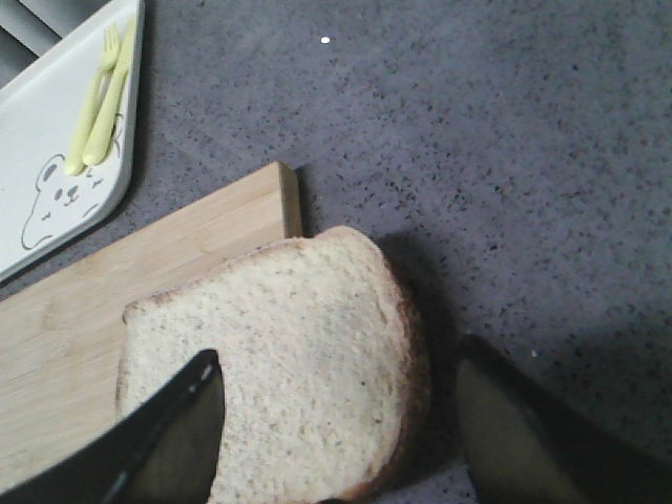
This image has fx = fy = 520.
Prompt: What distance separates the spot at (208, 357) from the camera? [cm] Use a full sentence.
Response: In this image, the depth of the spot at (208, 357) is roughly 10.7 centimetres.

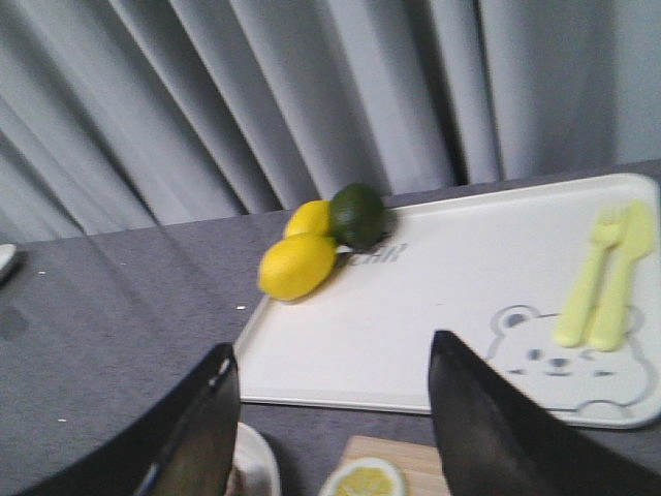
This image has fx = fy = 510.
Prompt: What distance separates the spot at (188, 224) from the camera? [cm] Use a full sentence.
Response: In this image, the depth of the spot at (188, 224) is roughly 86.1 centimetres.

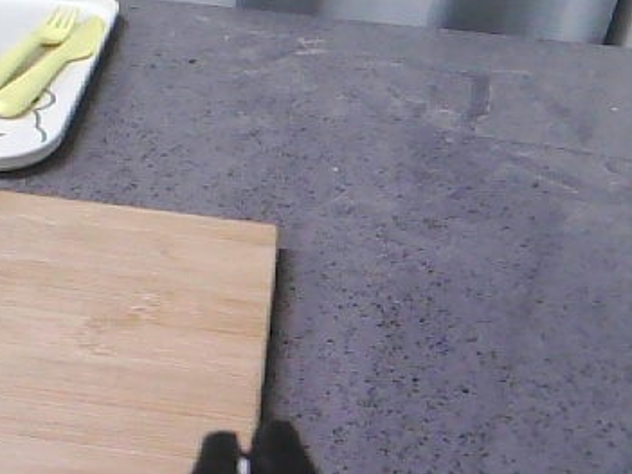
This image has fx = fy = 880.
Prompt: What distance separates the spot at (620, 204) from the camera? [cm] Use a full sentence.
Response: In this image, the depth of the spot at (620, 204) is roughly 52.0 centimetres.

